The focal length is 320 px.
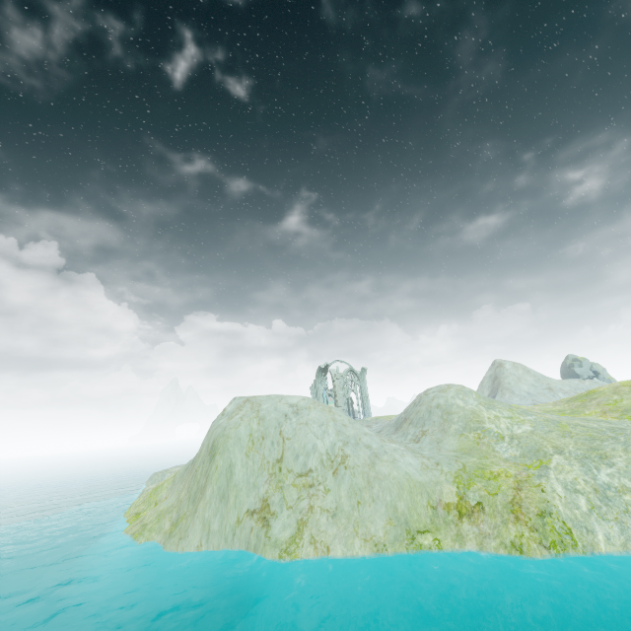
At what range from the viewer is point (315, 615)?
13.1 m

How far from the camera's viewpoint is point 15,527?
38281mm

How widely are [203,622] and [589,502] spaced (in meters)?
19.0

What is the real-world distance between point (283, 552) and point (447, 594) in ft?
25.1

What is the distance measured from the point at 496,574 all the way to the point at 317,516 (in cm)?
852

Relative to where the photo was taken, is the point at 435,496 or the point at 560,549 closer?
the point at 560,549

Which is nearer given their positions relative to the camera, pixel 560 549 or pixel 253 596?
pixel 560 549

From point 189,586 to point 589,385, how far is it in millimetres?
73288

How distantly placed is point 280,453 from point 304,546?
18.4 feet

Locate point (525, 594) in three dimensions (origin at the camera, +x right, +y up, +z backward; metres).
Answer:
(8.25, -10.92, -12.37)

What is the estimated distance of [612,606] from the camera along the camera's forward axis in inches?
458

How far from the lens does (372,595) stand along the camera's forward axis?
43.5 feet

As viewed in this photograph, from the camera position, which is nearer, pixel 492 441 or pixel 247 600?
pixel 247 600

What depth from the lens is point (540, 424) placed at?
20641 mm

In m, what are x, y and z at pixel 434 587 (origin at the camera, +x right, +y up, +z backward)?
(5.05, -11.56, -13.42)

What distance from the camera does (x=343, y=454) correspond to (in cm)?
1961

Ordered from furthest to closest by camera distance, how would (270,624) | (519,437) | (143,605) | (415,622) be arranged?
(519,437) > (143,605) > (270,624) > (415,622)

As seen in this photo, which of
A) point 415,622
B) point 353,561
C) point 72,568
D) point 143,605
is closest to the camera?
point 415,622

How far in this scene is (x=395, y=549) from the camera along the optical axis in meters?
15.2

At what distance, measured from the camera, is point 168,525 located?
68.6 ft

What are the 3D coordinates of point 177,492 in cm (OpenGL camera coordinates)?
(-1066, -1372, -2445)

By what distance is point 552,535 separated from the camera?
1375cm

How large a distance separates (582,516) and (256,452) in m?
17.2
